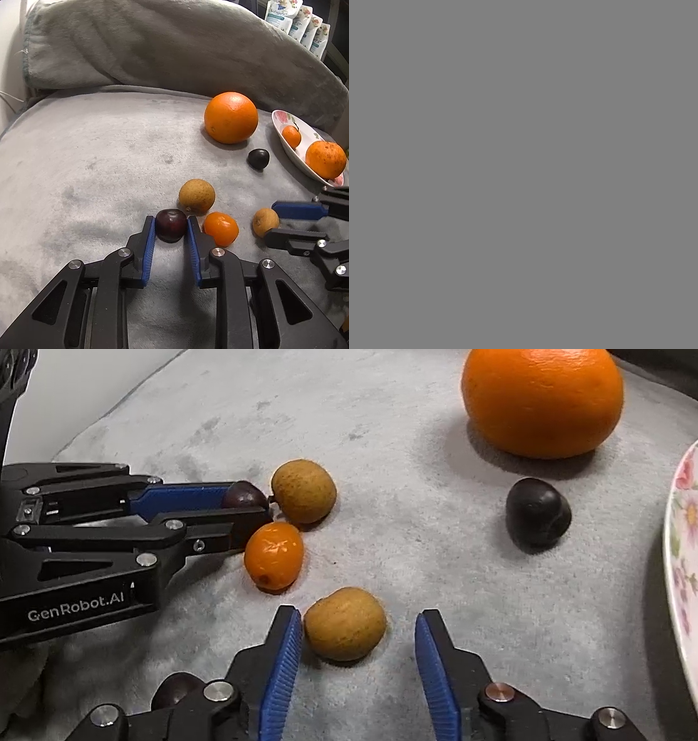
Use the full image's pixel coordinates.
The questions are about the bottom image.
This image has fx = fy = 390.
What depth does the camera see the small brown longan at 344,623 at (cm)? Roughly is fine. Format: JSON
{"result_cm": 12}
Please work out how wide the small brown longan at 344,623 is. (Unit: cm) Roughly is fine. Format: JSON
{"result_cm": 3}
